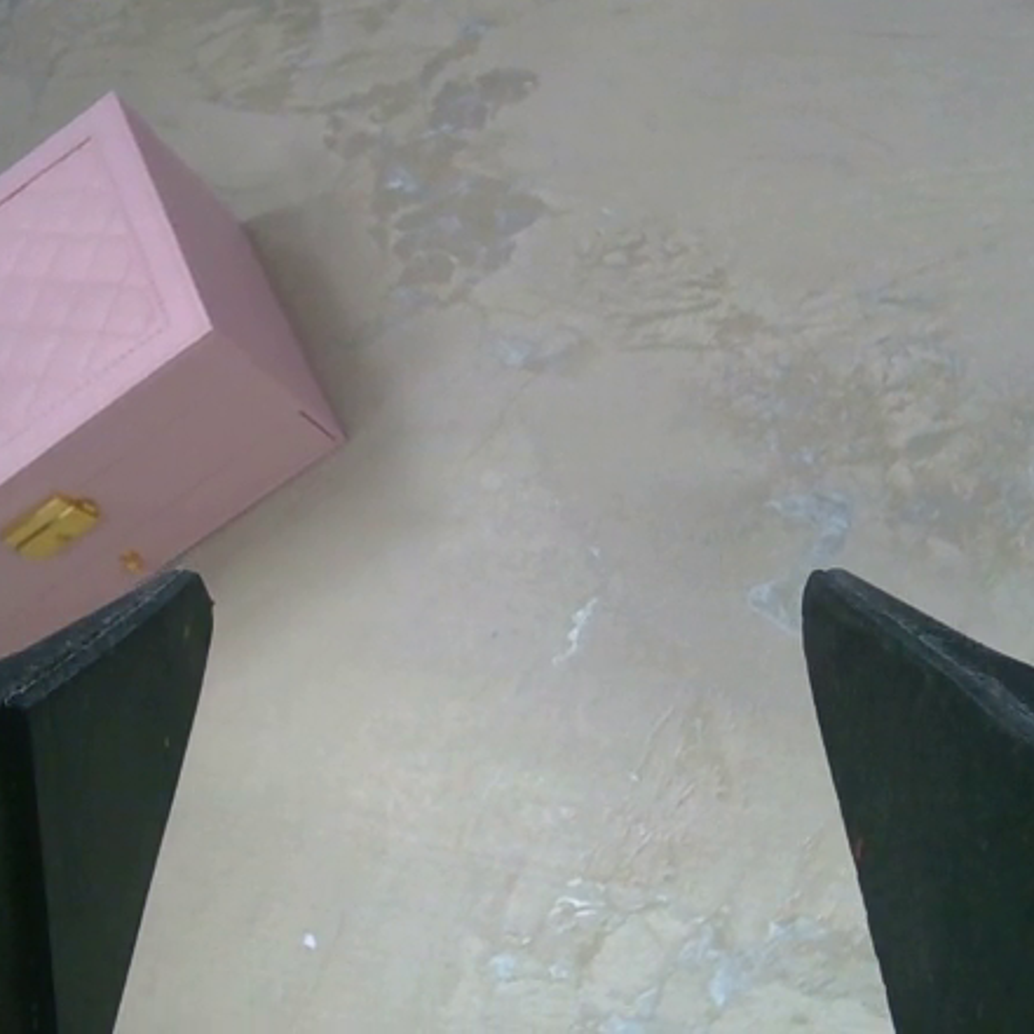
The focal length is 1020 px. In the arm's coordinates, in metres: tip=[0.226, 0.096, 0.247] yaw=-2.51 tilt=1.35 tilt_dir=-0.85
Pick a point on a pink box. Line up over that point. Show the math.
Pink box: at (50, 383)
Spot straight below the gripper: (763, 807)
Error right in the image ≈ -0.254 m
Error up in the image ≈ 0.166 m
Image right, in the arm's axes = (cos(yaw), sin(yaw)) = (cos(-2.51), sin(-2.51)) = (-0.807, -0.590)
Image up, in the arm's axes = (-sin(yaw), cos(yaw)) = (0.590, -0.807)
Move = error right · image right + error up · image up = -0.254 · (-0.807, -0.590) + 0.166 · (0.590, -0.807) = (0.303, 0.016) m
Target = tip + move = (0.226, 0.096) + (0.303, 0.016) = (0.529, 0.112) m
Length of the move = √(0.303² + 0.016²) = 0.303 m
Lined up already (within 0.02 m)? 0.303 ≥ 0.02, so no
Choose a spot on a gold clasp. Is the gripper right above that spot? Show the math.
Gold clasp: at (62, 517)
Spot straight below the gripper: (763, 807)
Error right in the image ≈ -0.264 m
Error up in the image ≈ 0.120 m
Image right, in the arm's axes = (cos(yaw), sin(yaw)) = (cos(-2.51), sin(-2.51)) = (-0.807, -0.590)
Image up, in the arm's axes = (-sin(yaw), cos(yaw)) = (0.590, -0.807)
Move = error right · image right + error up · image up = -0.264 · (-0.807, -0.590) + 0.120 · (0.590, -0.807) = (0.284, 0.059) m
Target = tip + move = (0.226, 0.096) + (0.284, 0.059) = (0.510, 0.155) m
Length of the move = √(0.284² + 0.059²) = 0.290 m
Lined up (within 0.02 m)? 0.290 ≥ 0.02, so no
